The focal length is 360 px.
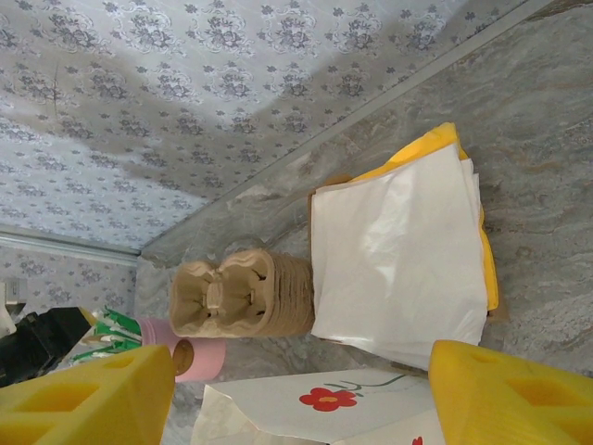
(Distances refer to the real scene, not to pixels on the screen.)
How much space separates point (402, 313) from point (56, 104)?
0.546m

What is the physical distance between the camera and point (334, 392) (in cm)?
26.7

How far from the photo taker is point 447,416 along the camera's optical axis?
3.32 inches

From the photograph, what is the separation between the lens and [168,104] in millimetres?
539

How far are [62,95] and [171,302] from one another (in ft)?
1.091

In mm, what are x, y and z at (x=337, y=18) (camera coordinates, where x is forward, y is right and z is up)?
(443, 49, 253)

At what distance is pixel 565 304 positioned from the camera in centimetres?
33.8

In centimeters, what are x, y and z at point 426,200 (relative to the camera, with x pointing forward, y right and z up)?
(38.9, 13.9, 2.4)

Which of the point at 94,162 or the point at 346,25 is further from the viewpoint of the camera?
the point at 94,162

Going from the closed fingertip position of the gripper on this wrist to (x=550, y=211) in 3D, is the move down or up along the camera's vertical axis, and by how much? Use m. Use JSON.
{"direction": "up", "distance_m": 0.047}

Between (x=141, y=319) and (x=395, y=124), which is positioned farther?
(x=141, y=319)

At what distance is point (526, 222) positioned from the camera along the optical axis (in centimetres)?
37.5

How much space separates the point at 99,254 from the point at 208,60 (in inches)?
27.14

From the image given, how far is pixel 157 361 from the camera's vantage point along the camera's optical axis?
8.5 cm

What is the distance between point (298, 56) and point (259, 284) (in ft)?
1.027

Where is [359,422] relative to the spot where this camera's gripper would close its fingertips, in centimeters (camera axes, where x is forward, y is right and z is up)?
(11.8, 3.6, -8.2)

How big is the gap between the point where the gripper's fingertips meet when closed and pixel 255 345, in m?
0.540

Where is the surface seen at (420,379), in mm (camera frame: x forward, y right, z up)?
(359, 122, -156)

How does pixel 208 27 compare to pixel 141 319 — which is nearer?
pixel 208 27

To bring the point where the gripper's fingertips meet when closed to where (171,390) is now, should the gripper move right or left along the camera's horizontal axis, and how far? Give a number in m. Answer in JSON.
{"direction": "left", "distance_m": 0.034}

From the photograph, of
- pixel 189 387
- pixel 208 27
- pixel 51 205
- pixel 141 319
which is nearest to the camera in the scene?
pixel 208 27

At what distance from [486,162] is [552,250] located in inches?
4.74

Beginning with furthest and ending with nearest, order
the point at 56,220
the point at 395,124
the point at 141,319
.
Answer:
1. the point at 56,220
2. the point at 141,319
3. the point at 395,124

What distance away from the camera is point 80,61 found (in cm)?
45.7

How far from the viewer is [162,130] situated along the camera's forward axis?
589 mm

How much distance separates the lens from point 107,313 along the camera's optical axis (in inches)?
21.43

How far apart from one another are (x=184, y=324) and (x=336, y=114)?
1.344ft
